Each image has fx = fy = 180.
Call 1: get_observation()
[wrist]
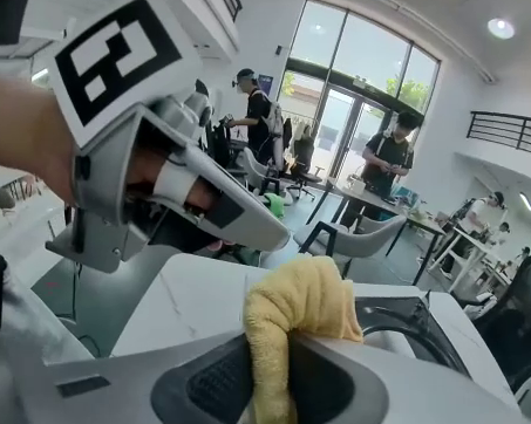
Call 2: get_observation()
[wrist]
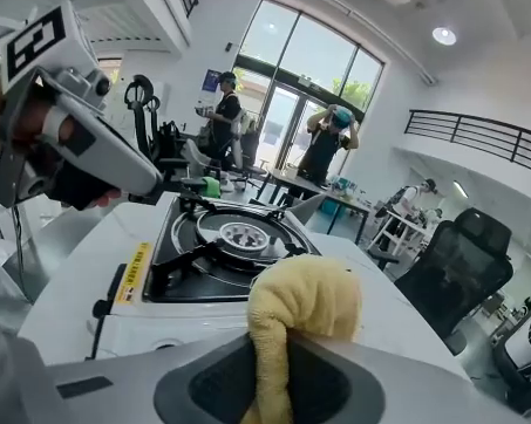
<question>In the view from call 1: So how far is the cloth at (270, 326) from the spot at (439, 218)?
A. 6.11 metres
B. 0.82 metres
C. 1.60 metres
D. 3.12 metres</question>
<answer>A</answer>
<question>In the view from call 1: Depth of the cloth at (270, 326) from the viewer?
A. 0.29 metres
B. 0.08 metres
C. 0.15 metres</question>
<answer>B</answer>
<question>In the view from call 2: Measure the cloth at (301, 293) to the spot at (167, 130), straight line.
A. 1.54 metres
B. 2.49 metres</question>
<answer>B</answer>
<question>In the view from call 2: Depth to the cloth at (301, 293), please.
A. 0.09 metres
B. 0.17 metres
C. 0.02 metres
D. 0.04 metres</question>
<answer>A</answer>
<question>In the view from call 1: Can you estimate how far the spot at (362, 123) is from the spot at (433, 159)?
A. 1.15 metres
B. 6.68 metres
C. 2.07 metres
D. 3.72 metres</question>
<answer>C</answer>
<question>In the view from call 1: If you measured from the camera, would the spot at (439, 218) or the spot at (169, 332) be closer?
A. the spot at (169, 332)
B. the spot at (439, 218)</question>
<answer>A</answer>
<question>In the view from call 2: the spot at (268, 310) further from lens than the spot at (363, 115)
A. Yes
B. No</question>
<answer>B</answer>
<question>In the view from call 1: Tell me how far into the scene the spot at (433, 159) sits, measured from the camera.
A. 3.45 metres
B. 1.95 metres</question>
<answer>A</answer>
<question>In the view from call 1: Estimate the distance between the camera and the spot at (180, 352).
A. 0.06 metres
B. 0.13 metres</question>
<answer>A</answer>
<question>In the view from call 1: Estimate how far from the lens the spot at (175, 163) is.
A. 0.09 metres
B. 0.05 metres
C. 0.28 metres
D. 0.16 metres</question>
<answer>A</answer>
